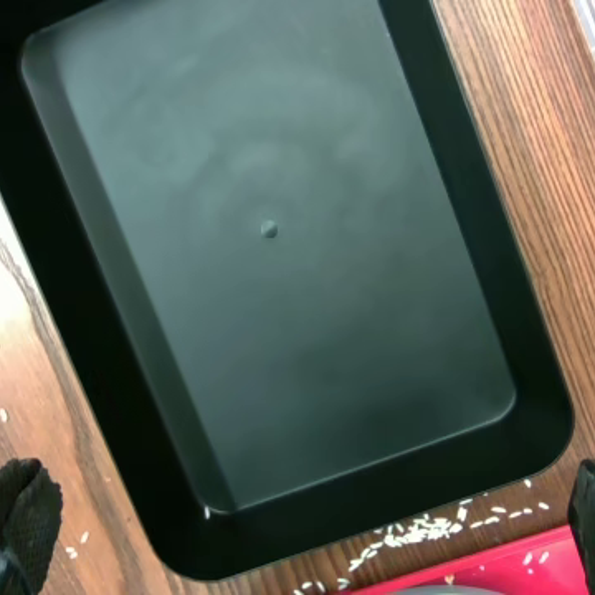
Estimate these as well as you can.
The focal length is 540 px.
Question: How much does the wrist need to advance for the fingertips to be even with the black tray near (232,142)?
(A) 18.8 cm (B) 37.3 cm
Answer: A

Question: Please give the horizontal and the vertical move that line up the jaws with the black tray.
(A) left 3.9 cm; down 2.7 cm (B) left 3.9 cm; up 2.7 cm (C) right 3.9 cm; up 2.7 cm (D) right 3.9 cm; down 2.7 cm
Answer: B

